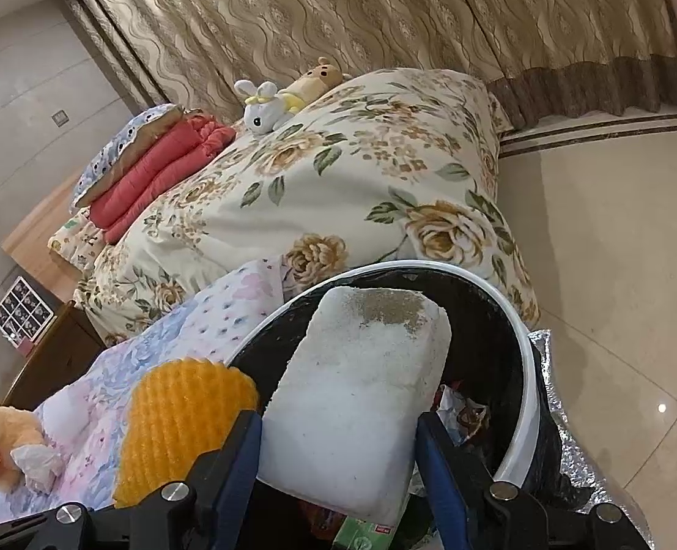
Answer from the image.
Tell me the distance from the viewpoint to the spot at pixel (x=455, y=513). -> 6.7 cm.
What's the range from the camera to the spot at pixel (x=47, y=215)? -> 137.4 cm.
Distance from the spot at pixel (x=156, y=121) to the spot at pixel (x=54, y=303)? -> 87.4 cm.
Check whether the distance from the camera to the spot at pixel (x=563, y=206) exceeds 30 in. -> Yes.
